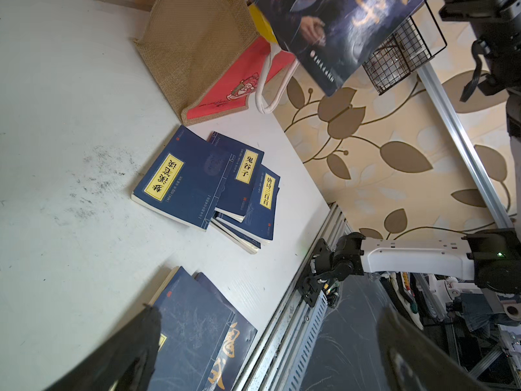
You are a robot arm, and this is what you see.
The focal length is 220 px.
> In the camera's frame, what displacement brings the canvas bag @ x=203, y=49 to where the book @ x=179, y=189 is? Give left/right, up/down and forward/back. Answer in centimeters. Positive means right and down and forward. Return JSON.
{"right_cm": -4.0, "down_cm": 23.8, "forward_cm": -0.7}
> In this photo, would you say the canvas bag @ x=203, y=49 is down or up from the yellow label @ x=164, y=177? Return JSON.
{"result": "up"}
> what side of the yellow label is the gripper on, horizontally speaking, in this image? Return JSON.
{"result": "right"}
